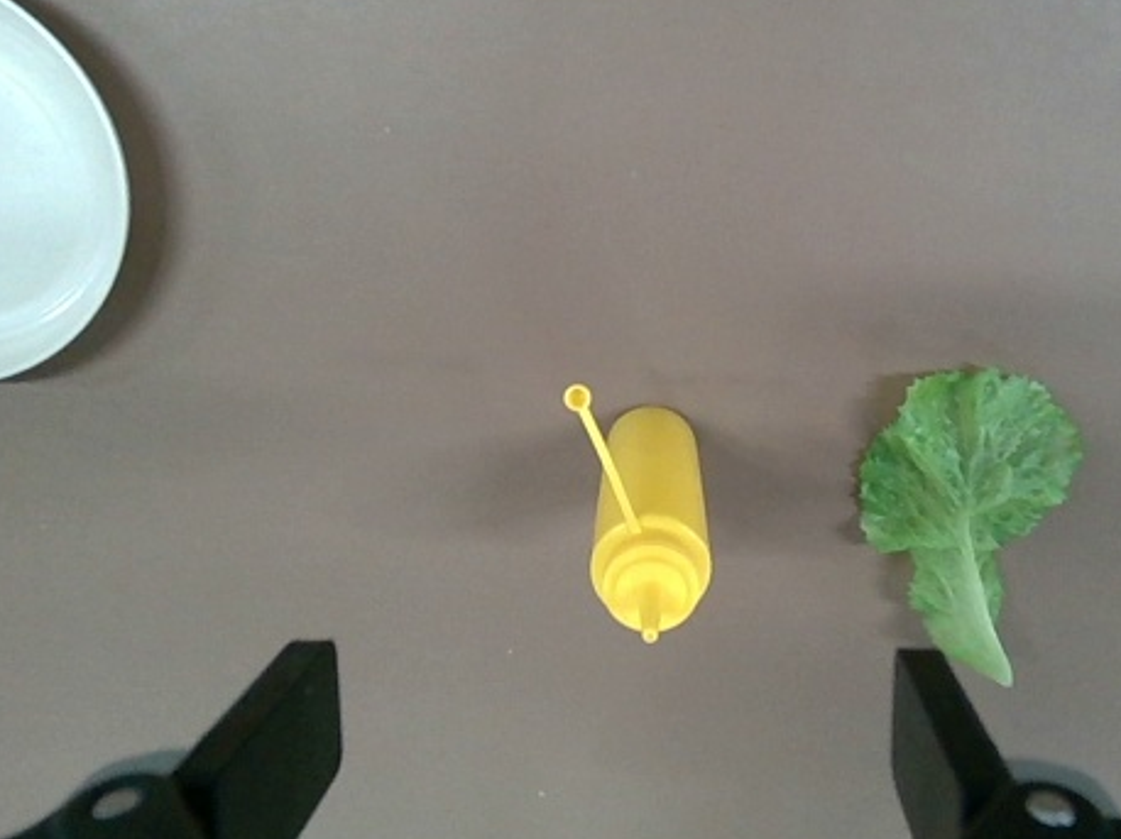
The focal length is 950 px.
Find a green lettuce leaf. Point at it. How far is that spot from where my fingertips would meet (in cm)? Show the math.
Where the fingertips would meet: pixel (624, 669), depth ≈ 16.4 cm
Green lettuce leaf: pixel (982, 453), depth ≈ 49.6 cm
Forward = object depth - fingertip depth = 49.6 - 16.4 = 33.2 cm
Right of the fingertips ≈ 16.6 cm
Down from the fingertips ≈ 0.8 cm
Distance = √(forward² + right² + down²) = √(33.2² + 16.6² + 0.8²) = 37.1 cm
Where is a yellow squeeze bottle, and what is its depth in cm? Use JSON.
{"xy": [649, 566], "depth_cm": 35.7}
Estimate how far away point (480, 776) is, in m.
0.552
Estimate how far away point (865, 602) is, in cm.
53.5
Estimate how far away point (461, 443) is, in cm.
50.1
